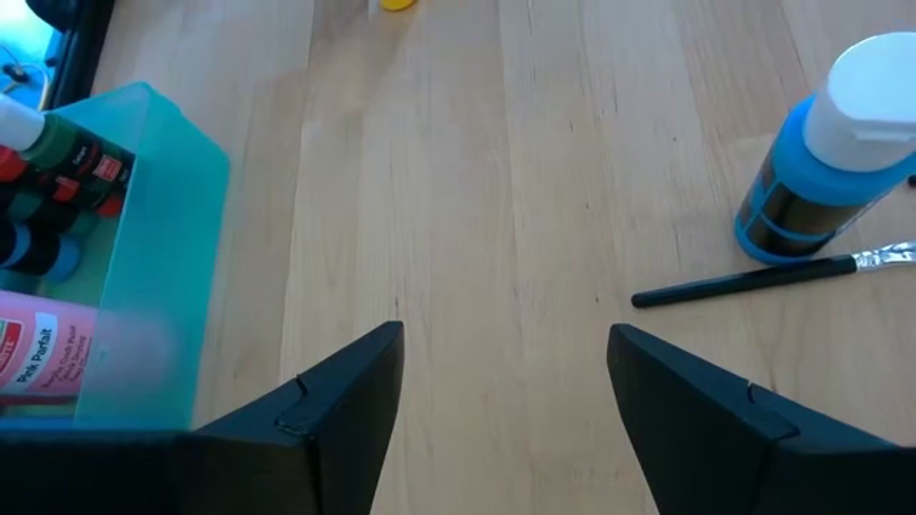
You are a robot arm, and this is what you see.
Would swinging the camera right bring the blue bottle near 822,158 closer to the middle of the image?
A: no
B: yes
Answer:
B: yes
If the hand sits mid-frame, which side of it, right or left, has less room to spare because of the green tray near 143,245?
A: left
B: right
Answer:
A: left
